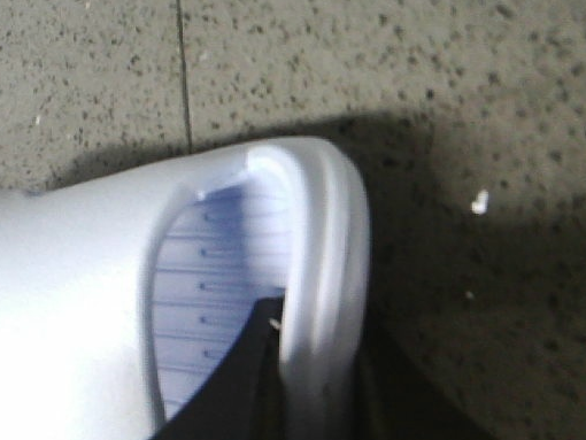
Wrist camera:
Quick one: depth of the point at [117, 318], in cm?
Approximately 12.6 cm.

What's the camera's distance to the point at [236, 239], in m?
Approximately 0.129 m.

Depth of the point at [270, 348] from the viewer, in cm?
Approximately 9.3 cm.

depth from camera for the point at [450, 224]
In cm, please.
Approximately 12.2 cm.

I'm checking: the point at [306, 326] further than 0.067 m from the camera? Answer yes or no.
Yes.

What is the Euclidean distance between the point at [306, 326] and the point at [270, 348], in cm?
Approximately 0.7 cm.

